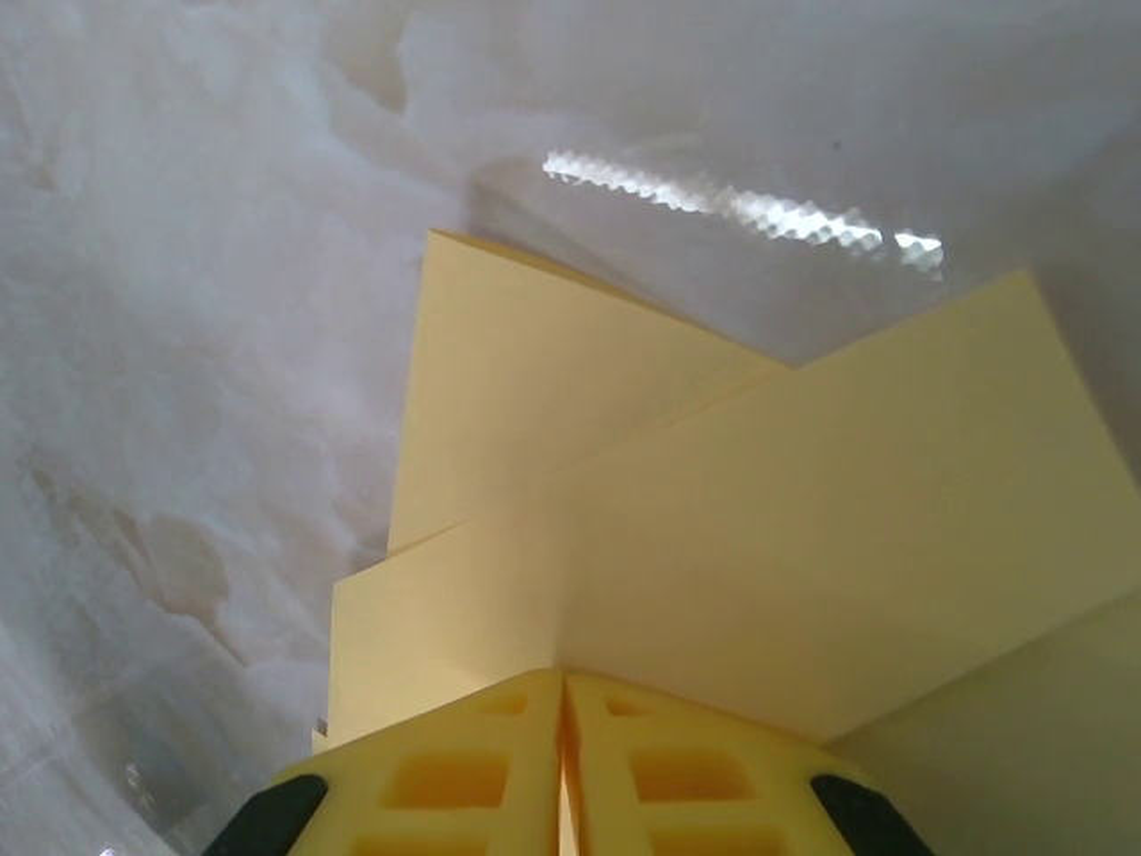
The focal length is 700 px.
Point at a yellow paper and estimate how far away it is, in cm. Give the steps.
Location: (541, 366)
Opposite edges: (483, 242), (585, 459)
Apparent span = sqrt((585 - 483)^2 + (459 - 242)^2) = 240 px
True span: about 2.7 cm
Distance = focal length * true span / apparent span = 700 * 2.7 / 240 = 7.9 cm
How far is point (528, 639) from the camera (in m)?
0.090
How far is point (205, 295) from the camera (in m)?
0.109
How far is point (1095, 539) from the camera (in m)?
0.057
